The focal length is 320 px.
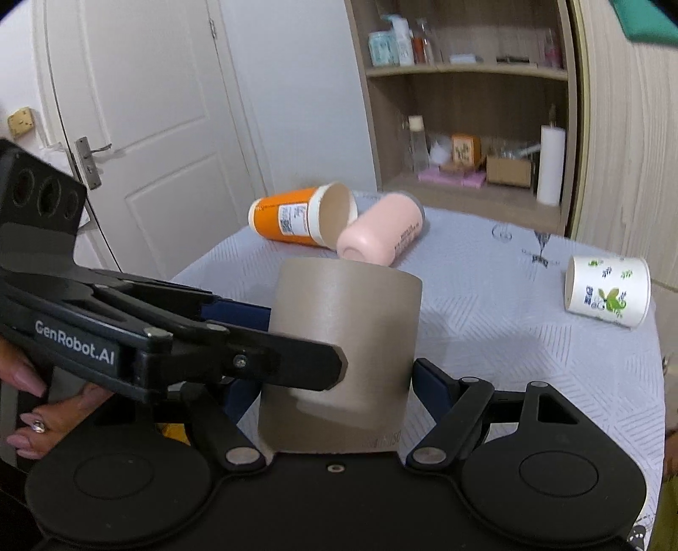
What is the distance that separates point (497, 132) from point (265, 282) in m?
0.802

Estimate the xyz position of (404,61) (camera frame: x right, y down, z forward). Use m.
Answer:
(0.158, -0.542, 0.584)

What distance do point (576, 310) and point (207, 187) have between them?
141.6cm

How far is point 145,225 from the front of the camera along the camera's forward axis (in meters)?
1.098

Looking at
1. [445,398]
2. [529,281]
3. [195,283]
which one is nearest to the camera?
[445,398]

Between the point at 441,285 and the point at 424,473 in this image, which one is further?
the point at 441,285

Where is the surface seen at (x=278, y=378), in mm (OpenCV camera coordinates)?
(-20, 30, 106)

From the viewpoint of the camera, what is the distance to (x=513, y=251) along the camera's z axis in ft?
1.098

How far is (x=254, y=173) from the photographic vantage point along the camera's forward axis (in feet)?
4.795

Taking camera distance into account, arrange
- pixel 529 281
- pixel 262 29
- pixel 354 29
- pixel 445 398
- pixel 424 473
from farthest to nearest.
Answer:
pixel 262 29 > pixel 354 29 > pixel 529 281 > pixel 445 398 > pixel 424 473

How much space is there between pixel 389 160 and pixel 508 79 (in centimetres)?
43.2

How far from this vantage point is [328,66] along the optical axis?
99.6 cm

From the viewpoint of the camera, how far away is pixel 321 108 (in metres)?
1.139

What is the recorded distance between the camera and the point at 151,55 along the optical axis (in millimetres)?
829

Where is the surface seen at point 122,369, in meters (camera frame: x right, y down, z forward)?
(-0.056, 0.020, 0.067)

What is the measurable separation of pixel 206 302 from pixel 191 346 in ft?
0.357

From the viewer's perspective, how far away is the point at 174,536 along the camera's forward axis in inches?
1.30

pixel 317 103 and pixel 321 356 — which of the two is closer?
pixel 321 356

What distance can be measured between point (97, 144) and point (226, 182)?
651 mm

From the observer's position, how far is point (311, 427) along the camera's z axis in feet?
0.364

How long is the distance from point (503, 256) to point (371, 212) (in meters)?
0.162

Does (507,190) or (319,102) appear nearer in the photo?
(507,190)

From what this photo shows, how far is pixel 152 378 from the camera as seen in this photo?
69 millimetres
